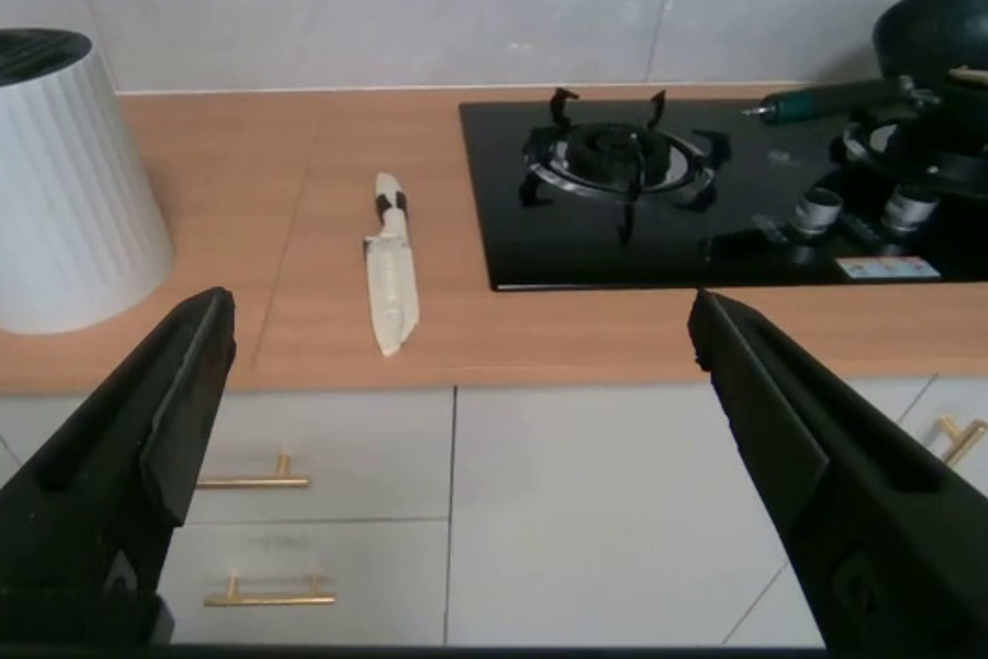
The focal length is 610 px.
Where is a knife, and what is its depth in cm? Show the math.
Location: (387, 287)
Edges: (366, 267), (413, 261)
Span in the image = sqrt((413 - 366)^2 + (267 - 261)^2) = 47 px
Real span: about 4.1 cm
Depth = focal length * real span / span in the image = 610 * 4.1 / 47 = 53.2 cm
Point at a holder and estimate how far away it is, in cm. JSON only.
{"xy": [15, 185], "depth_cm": 39.9}
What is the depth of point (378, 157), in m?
0.715
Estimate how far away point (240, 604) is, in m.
0.688
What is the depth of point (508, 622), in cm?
82.3
